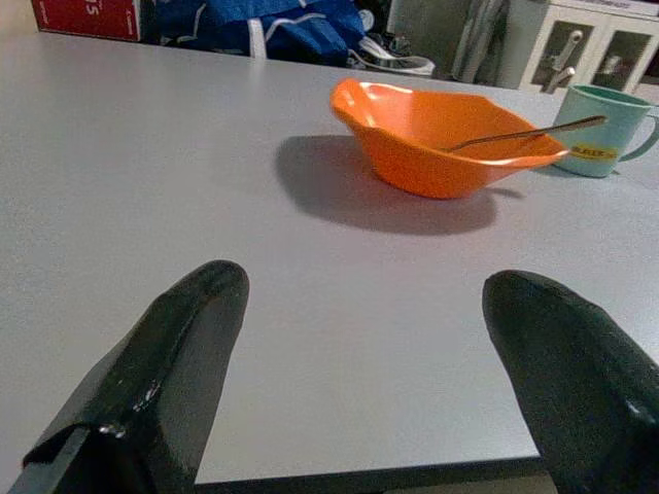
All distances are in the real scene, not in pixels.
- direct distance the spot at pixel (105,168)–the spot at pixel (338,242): 18 centimetres
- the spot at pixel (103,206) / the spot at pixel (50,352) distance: 12 centimetres
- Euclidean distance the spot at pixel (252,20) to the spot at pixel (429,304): 62 centimetres
